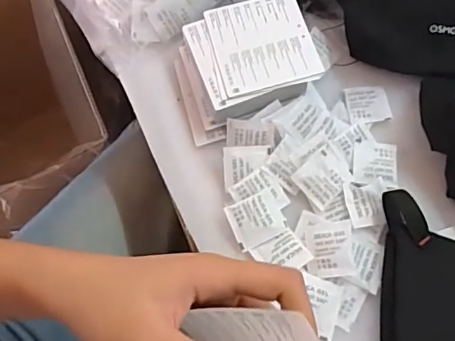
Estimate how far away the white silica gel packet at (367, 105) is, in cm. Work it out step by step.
Endpoints: (344, 105), (390, 105)
True span ≈ 4.3 cm
Span in pixels = 390 - 344 = 46 px
Focal length ≈ 500 px
Distance from the camera = focal length · true span / span in pixels = 500 · 4.3 / 46 = 46.7 cm
